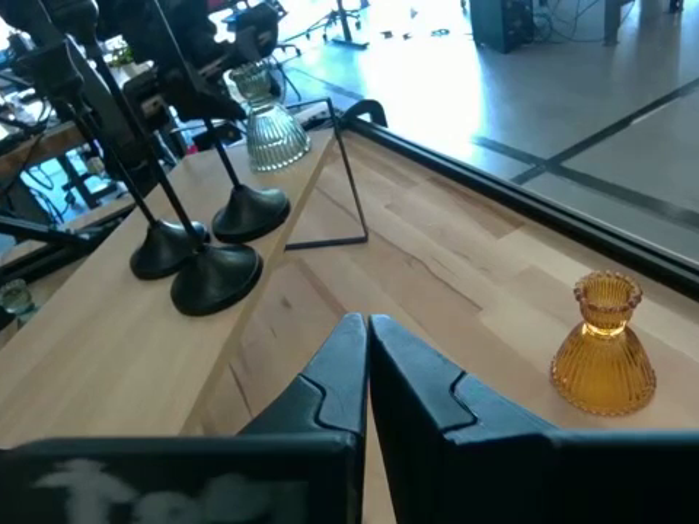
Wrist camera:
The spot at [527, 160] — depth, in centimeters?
Looks like 223.6 cm.

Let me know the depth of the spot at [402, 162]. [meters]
About 0.722 m from the camera.

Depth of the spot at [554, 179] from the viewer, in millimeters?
Close to 2067 mm.

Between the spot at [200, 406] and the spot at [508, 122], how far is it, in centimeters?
Best guess: 262.5 cm.

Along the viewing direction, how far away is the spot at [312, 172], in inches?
Its depth is about 17.1 in.

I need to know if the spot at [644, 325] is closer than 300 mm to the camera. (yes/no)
no

